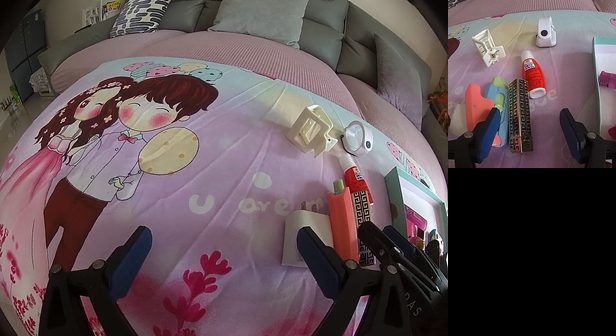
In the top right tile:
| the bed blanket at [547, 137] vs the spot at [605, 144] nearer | the spot at [605, 144] |
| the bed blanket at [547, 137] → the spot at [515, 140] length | 1.3 in |
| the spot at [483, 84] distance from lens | 7.3 in |
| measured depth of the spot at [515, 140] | 4.5 in |
